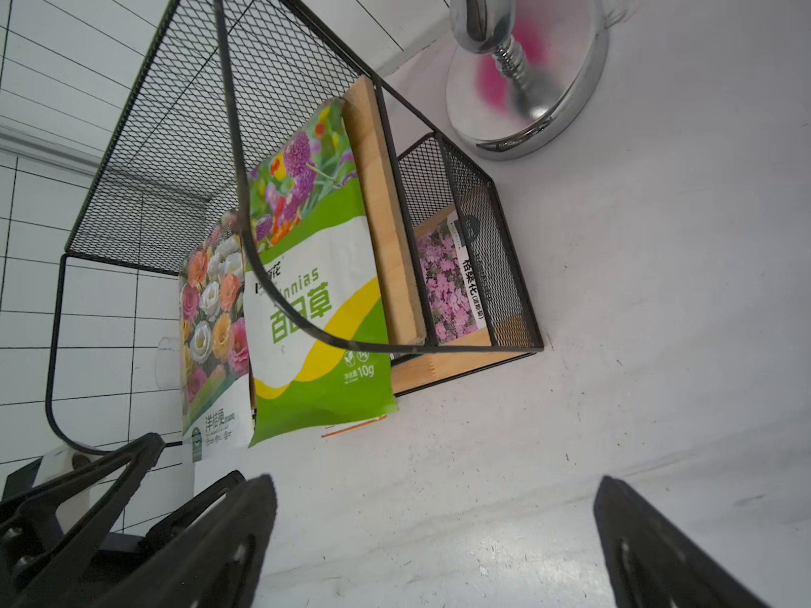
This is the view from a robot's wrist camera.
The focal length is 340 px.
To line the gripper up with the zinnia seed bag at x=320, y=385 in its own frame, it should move 6.4 cm to the left and 3.1 cm down.
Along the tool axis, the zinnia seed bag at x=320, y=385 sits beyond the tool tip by 8.4 cm.
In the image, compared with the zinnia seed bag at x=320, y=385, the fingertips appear lower.
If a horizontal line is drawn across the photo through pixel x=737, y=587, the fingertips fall above it.
